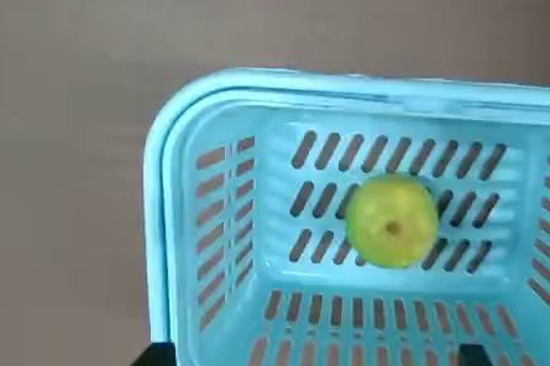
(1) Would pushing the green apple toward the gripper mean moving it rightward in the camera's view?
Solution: no
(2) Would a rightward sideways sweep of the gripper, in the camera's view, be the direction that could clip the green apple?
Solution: yes
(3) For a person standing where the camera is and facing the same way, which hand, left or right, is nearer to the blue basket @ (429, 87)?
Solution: right
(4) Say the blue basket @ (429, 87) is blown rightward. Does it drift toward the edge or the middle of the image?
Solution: the edge
